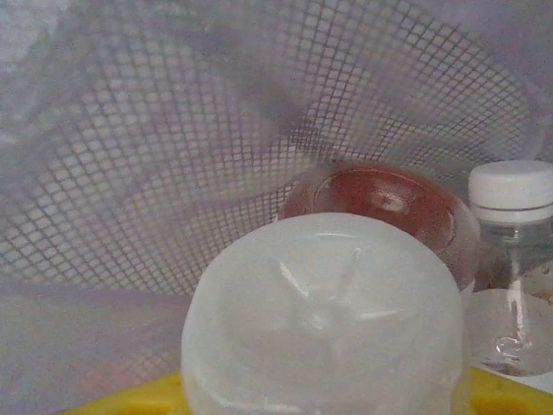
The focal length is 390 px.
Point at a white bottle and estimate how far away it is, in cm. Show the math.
Pixel: (325, 330)
Edge pixels: (181, 340), (461, 340)
Apparent size = 461 − 181 = 280 px
Actual size ≈ 5.0 cm
Depth = focal length × actual size ÷ apparent size = 390 × 5.0 ÷ 280 = 7.0 cm
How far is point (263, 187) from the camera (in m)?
0.13
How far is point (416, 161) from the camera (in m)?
0.15
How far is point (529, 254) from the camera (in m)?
0.15
